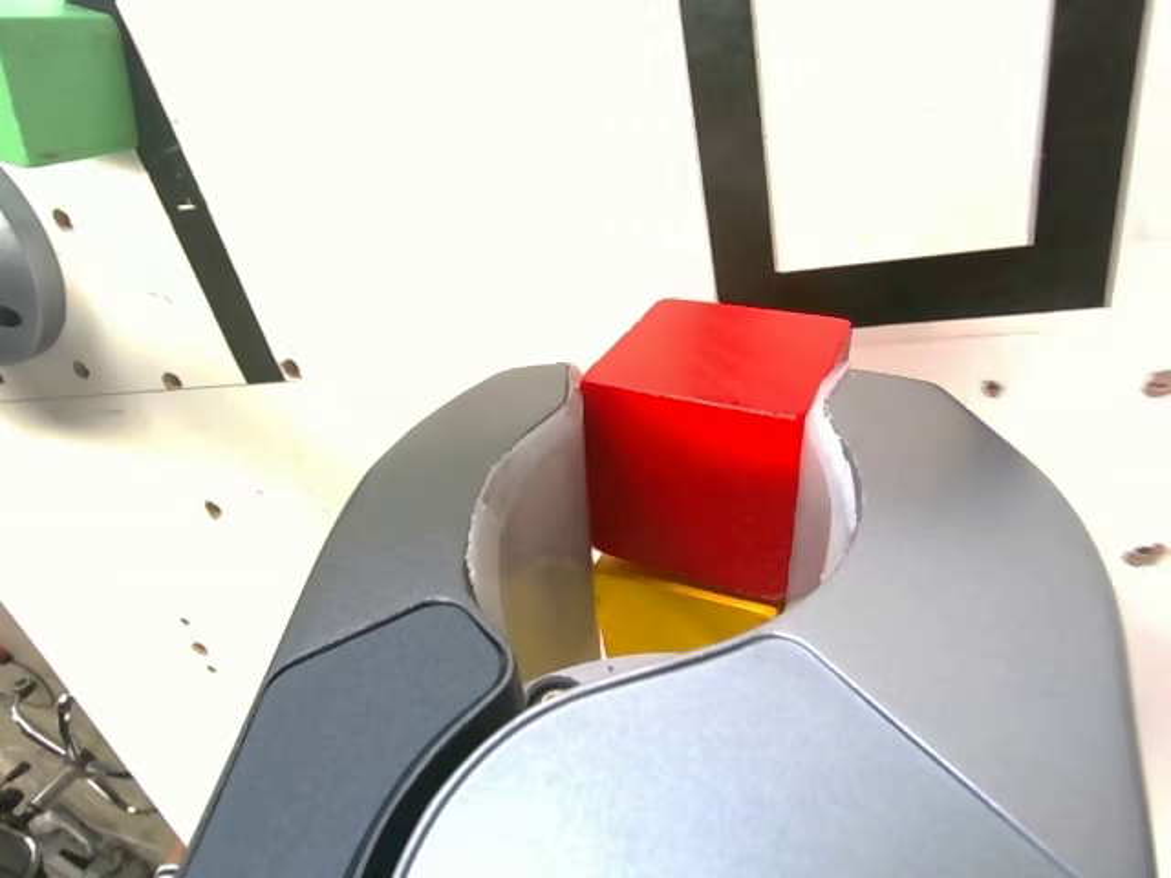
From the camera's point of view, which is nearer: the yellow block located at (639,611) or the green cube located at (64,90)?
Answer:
the yellow block
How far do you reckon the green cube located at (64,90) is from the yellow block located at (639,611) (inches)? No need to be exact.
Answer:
roughly 9 inches
